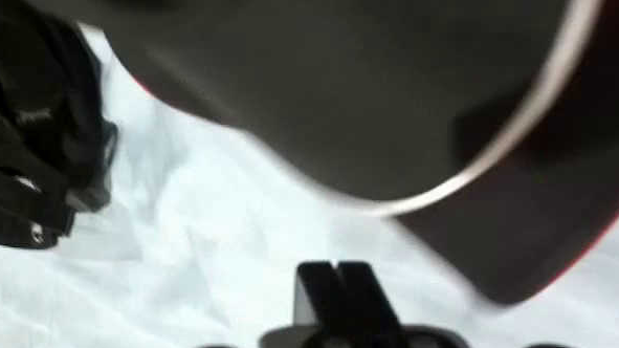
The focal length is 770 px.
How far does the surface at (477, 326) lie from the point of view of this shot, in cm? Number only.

33.8

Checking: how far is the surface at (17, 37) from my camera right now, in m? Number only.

0.385

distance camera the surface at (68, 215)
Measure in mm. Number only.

460

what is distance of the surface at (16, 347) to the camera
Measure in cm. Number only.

75.1

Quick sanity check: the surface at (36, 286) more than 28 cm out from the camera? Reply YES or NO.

YES

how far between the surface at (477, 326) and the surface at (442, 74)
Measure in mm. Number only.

187

